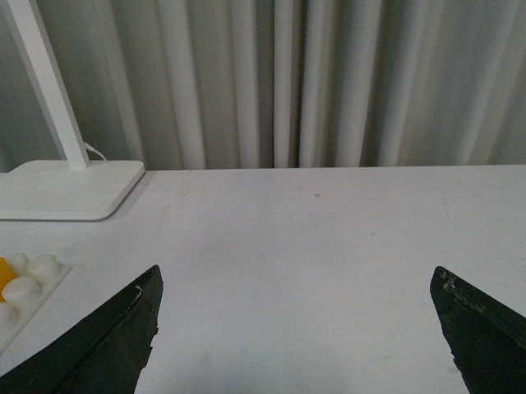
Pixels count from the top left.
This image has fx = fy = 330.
**Question:** How far left or right should I steer the arm to line up with the block at (5, 268)? Say it as you would aloud.
**Answer:** Left by twenty-six centimetres.

**Question:** fingertips to the block at (5, 268), forward component along the gripper's pointing direction only? Say it as you would aloud.
**Answer:** Seventeen centimetres.

